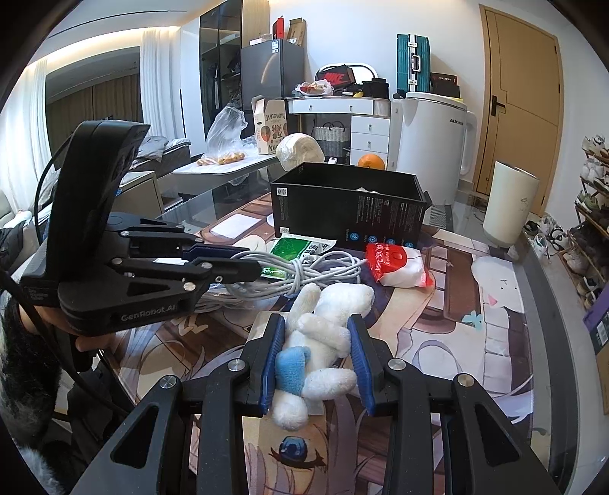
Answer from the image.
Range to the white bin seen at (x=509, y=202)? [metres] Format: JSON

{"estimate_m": 0.252}

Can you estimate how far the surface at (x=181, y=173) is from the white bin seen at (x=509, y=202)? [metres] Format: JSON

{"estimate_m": 1.430}

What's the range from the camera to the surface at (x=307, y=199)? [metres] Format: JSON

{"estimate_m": 0.246}

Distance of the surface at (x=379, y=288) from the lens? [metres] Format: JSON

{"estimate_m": 0.224}

